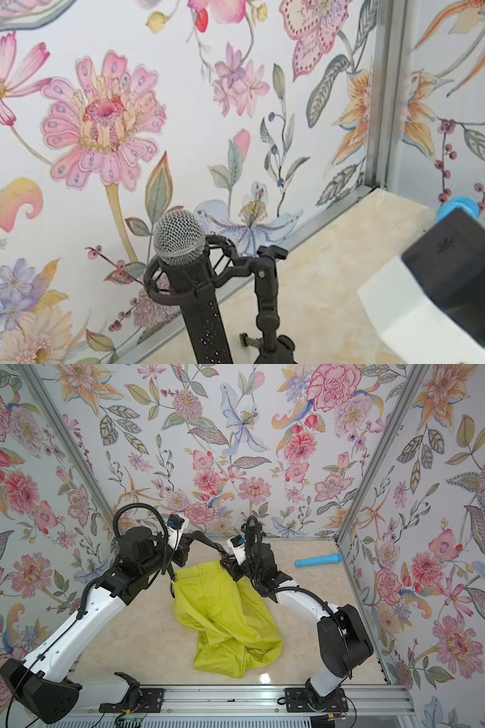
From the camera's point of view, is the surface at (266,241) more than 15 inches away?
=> yes
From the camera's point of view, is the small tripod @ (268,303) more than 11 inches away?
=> yes
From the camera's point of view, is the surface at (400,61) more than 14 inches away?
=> yes
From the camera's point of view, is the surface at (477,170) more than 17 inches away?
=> yes
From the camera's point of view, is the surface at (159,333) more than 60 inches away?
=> no
